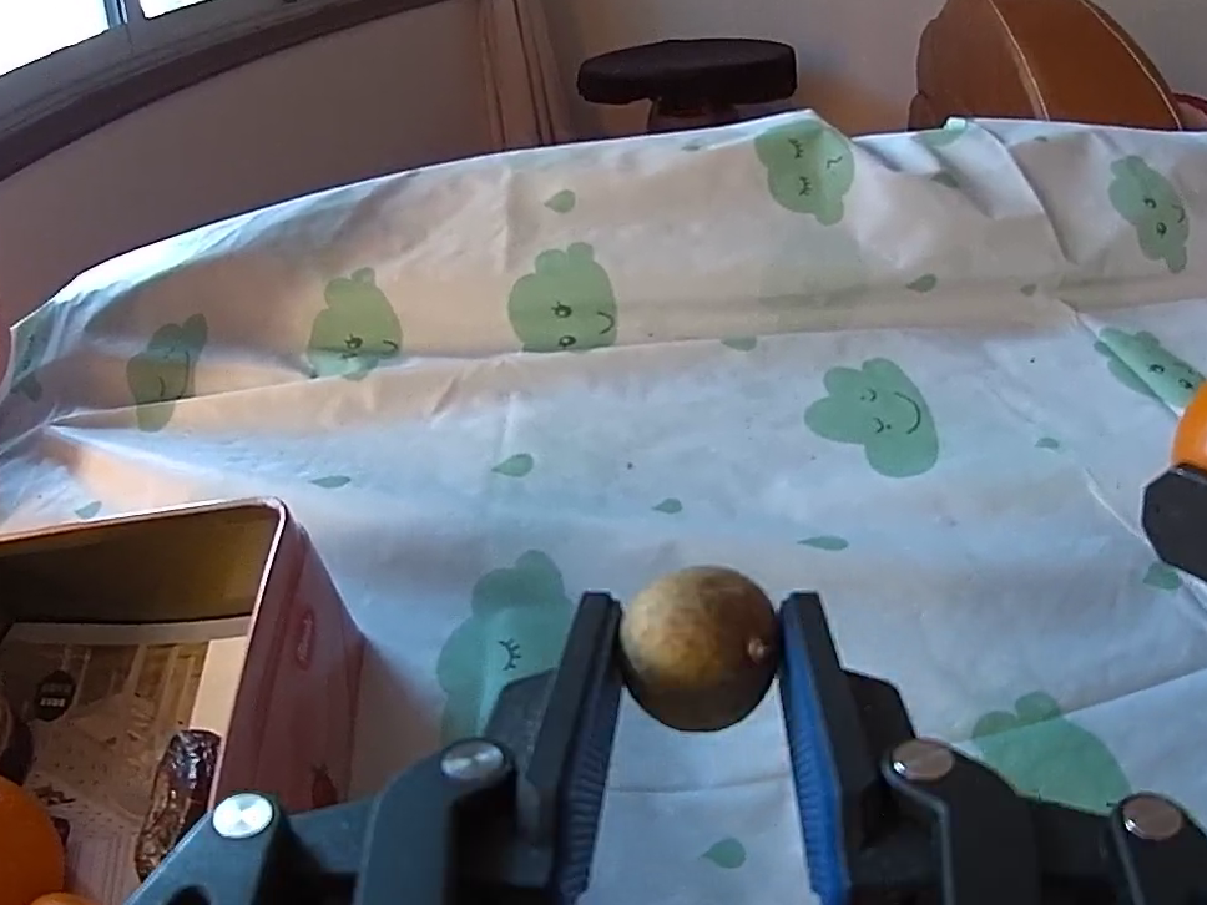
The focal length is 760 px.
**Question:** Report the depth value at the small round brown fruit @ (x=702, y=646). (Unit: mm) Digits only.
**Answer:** 102

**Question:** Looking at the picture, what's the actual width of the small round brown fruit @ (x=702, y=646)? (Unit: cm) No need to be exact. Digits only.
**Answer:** 2

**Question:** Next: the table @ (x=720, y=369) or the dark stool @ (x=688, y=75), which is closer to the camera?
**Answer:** table

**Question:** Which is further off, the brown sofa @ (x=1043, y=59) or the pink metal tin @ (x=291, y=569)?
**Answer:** brown sofa

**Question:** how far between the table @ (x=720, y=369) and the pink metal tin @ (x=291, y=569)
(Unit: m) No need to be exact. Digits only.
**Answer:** 0.17

